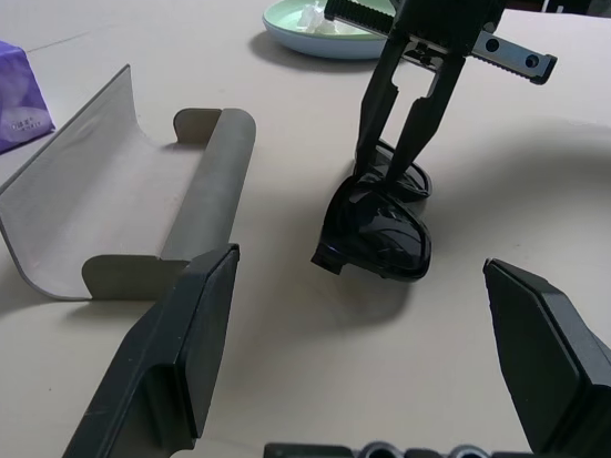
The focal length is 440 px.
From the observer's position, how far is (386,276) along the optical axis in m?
0.206

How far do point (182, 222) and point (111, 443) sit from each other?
0.512 feet

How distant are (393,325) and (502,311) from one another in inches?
3.67

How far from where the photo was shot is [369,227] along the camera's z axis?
8.38 inches

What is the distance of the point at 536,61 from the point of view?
0.658 ft

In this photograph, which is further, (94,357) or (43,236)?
(43,236)

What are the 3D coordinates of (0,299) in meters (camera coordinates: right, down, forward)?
(-0.146, 0.034, 0.213)

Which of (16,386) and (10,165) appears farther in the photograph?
(10,165)

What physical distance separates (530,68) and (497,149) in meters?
0.129

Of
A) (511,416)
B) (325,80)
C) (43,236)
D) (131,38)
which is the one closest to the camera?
(511,416)

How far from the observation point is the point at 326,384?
179 mm

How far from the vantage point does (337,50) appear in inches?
17.48

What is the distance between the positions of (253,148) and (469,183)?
0.150m

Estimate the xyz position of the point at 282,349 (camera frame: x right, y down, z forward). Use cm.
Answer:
(-1.0, 5.3, 19.2)

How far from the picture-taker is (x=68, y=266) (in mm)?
228

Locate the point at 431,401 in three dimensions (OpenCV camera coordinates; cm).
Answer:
(5.1, 7.0, 17.2)

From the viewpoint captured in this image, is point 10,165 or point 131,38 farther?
point 131,38

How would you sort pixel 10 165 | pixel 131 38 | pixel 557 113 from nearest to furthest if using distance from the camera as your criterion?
pixel 10 165 → pixel 557 113 → pixel 131 38

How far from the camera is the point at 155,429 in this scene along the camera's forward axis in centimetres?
8.0

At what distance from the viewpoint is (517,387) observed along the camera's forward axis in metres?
0.099

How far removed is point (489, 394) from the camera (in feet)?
0.571

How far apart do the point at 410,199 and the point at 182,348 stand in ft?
0.666

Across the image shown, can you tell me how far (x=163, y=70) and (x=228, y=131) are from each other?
204 mm
